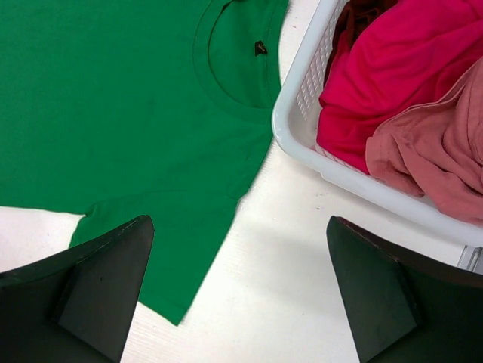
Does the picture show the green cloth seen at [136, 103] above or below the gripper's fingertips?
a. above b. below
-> a.
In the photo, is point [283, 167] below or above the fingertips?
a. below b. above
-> b.
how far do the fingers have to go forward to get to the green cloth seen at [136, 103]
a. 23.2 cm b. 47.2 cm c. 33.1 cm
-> a.
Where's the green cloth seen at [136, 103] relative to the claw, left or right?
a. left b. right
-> a.
